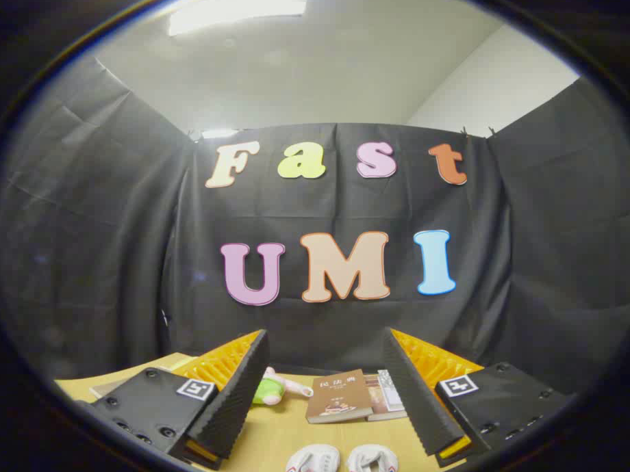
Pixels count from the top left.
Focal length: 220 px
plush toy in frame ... true
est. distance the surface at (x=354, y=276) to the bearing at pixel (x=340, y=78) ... not in frame
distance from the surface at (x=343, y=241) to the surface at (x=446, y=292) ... 51.6 centimetres
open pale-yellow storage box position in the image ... no open pale-yellow storage box visible
